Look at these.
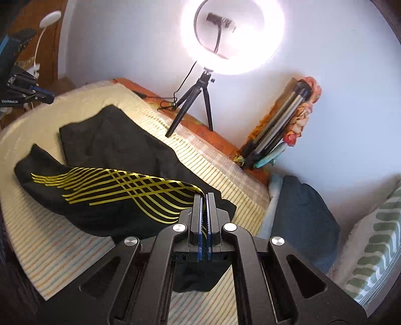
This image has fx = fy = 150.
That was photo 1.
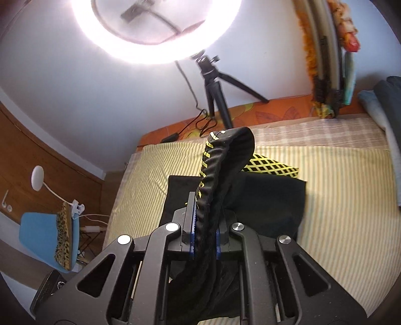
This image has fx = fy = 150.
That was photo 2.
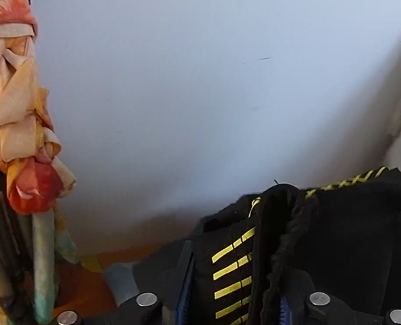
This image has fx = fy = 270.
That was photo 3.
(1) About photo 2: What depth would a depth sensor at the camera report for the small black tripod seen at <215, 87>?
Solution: Approximately 9.6 inches
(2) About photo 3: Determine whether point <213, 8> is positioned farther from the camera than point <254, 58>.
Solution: Nope
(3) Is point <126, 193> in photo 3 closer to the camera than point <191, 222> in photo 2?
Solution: Nope
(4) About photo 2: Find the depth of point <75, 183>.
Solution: Approximately 47.3 inches
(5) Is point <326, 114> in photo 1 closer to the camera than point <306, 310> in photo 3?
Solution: Nope
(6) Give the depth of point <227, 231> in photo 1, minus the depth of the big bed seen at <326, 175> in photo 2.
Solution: -4.4 inches
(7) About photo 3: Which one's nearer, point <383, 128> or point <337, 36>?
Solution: Point <337, 36>
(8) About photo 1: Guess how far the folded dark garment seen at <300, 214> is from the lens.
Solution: Approximately 12.5 inches
